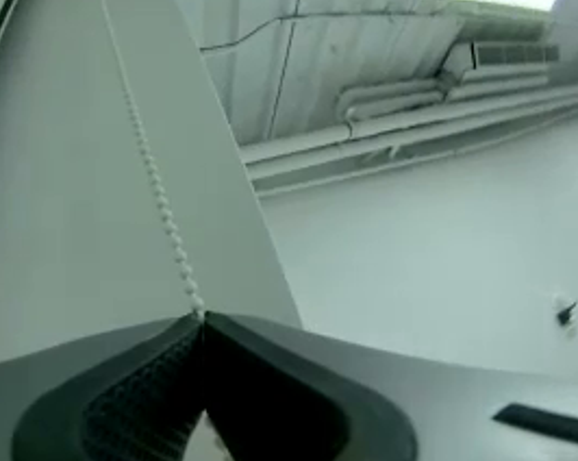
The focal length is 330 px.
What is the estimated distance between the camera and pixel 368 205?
2.39 meters

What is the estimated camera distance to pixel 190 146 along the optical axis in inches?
9.46

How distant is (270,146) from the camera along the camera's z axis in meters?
1.74

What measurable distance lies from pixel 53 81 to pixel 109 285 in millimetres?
220

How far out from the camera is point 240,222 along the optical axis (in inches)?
8.71

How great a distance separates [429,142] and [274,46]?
5.326 ft

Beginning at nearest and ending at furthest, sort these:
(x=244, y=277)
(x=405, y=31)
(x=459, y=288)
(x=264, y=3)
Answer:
(x=244, y=277) < (x=264, y=3) < (x=405, y=31) < (x=459, y=288)

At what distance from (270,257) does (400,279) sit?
219.8 centimetres

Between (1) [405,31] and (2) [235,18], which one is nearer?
(2) [235,18]

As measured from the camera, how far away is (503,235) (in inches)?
100.50

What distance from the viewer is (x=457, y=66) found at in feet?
7.08

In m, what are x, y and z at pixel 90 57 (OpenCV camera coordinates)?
(-0.201, -0.175, 0.263)

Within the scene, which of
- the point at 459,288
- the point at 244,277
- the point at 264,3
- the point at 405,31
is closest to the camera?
the point at 244,277

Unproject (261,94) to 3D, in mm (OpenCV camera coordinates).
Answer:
(-144, -826, 1893)

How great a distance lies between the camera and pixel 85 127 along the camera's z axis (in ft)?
0.75

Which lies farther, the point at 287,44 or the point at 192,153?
the point at 287,44

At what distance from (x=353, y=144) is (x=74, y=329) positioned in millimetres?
1996

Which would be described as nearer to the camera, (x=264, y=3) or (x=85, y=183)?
(x=85, y=183)

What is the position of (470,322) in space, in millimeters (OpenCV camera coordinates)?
(1251, 657, 2263)

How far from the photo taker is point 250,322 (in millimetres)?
106

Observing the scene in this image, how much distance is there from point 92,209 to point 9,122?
5.23 inches

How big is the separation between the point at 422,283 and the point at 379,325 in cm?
43.1

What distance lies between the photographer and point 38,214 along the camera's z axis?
0.19 m
